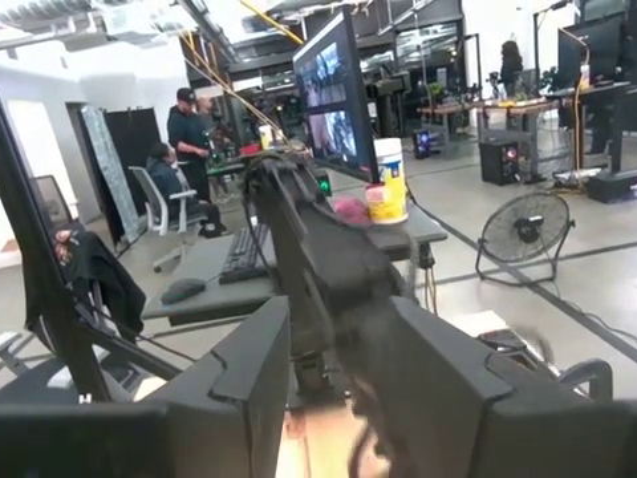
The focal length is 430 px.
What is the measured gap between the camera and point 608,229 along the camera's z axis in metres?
3.381

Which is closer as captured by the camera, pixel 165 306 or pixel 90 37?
pixel 165 306

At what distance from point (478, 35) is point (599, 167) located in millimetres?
2369

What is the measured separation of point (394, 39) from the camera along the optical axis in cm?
575.6

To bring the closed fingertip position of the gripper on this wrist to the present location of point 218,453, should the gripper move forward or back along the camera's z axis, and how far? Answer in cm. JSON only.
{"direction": "back", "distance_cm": 6.5}

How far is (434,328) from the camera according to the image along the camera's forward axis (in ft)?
0.284

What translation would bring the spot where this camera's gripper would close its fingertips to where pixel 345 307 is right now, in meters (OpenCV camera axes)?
(0.016, 0.037, 0.247)

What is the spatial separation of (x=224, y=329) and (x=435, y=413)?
2830 mm

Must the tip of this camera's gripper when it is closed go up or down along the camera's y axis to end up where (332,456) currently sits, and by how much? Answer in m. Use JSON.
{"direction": "down", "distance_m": 0.299}

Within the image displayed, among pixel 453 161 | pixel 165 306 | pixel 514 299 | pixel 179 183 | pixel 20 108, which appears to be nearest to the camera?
pixel 165 306

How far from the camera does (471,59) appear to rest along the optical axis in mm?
5764

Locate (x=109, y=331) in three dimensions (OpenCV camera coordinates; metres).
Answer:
(-0.342, 0.151, 0.684)

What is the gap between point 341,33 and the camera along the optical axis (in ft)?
2.919

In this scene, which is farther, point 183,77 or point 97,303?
point 183,77

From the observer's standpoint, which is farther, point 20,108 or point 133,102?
point 133,102

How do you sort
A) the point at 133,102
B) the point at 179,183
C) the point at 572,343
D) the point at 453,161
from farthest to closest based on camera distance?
the point at 453,161 > the point at 133,102 > the point at 179,183 > the point at 572,343

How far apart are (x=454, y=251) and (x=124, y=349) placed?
3126 millimetres

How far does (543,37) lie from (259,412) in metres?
6.315

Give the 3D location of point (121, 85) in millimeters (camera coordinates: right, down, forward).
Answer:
(-2443, -1896, 5206)

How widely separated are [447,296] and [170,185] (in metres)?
2.601

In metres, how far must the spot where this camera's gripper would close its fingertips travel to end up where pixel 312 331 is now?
0.601

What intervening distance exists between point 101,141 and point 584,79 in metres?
4.999

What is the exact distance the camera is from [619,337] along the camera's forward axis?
212.9 cm

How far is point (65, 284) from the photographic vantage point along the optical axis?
24.99 inches

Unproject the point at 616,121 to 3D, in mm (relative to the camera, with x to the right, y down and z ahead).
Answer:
(2755, -1087, 4080)

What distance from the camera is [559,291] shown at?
2.634 metres

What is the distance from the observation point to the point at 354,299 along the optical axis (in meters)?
0.361
